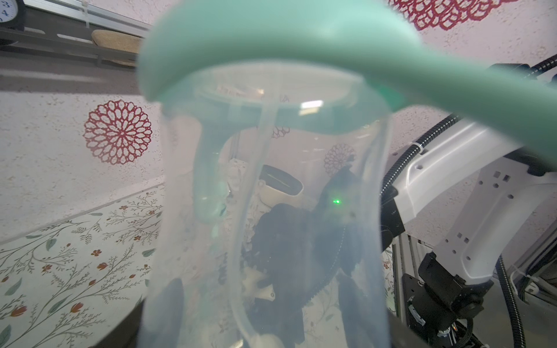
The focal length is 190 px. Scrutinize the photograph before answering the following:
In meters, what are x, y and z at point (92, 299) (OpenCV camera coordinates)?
(-0.294, 0.204, 0.331)

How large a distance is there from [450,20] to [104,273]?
3.166 ft

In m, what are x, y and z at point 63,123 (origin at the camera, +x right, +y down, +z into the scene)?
(-0.446, -0.100, 0.431)

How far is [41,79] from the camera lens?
0.383 metres

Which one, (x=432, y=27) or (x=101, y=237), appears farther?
(x=432, y=27)

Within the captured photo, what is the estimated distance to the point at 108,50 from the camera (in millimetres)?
360

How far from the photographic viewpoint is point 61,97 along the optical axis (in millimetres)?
415

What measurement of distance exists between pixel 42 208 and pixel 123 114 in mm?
270

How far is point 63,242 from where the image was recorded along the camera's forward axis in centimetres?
40.9

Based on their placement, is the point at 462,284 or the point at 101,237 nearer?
the point at 462,284

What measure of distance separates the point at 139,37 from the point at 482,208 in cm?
71.4

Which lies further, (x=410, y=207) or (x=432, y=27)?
(x=432, y=27)

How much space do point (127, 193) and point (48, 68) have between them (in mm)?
330

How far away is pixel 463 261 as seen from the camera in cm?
32.1

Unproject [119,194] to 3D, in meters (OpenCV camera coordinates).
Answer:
(-0.428, 0.062, 0.577)

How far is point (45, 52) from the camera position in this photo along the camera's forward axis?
1.015 feet

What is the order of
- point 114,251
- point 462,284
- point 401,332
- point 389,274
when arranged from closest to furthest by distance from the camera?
point 401,332
point 462,284
point 114,251
point 389,274

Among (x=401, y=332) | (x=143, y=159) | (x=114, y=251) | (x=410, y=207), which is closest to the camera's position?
(x=401, y=332)

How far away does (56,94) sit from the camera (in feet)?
1.332

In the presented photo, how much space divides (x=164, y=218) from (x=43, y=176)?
0.284 meters

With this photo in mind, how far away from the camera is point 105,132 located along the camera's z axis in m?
0.505

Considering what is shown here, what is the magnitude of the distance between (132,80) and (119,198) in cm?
31.7

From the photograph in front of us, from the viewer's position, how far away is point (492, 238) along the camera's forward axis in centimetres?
29.0
